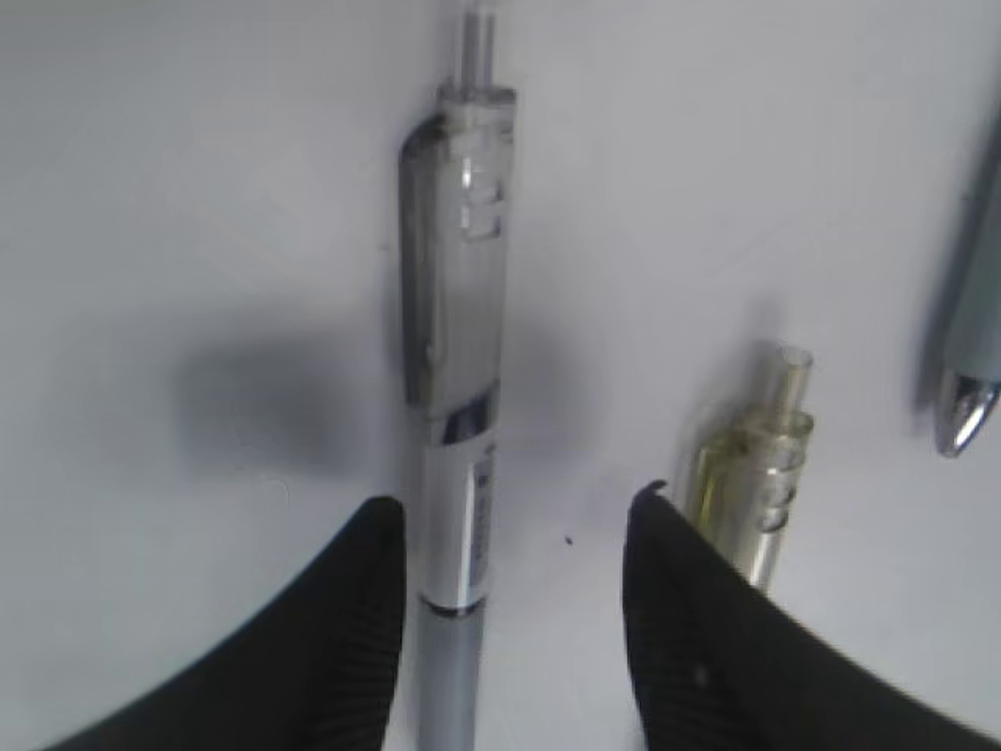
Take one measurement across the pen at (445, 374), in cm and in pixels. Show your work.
True span ≈ 1.4 cm
Opposite edges: (405, 372), (498, 377)
Span in the image = √((498 - 405)² + (377 - 372)²) = 93 px
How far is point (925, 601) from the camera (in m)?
0.152
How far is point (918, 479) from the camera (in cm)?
14.0
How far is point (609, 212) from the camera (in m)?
0.114
